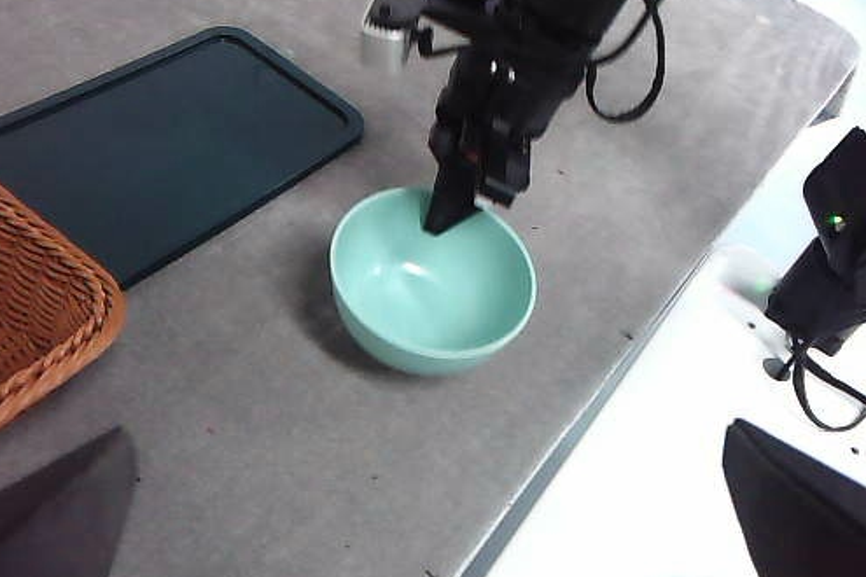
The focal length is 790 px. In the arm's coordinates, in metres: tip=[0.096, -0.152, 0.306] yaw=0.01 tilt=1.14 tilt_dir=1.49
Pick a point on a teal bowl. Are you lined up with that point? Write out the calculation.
Teal bowl: at (433, 277)
Going straight down, the gripper lands: below the image
Offset right in the image: about 0.048 m
Offset up in the image: about 0.276 m
Image right, in the arm's axes = (cos(yaw), sin(yaw)) = (cos(0.01), sin(0.01)) = (1.000, 0.010)
Image up, in the arm's axes = (-sin(yaw), cos(yaw)) = (-0.010, 1.000)
Move = offset right * image right + offset up * image up = 0.048 * (1.000, 0.010) + 0.276 * (-0.010, 1.000) = (0.045, 0.276) m
New position = tip + move = (0.096, -0.152) + (0.045, 0.276) = (0.141, 0.124) m
Length of the move = sqrt(0.045^2 + 0.276^2) = 0.280 m
Lined up (within 0.02 m)? 0.280 >= 0.02, so no
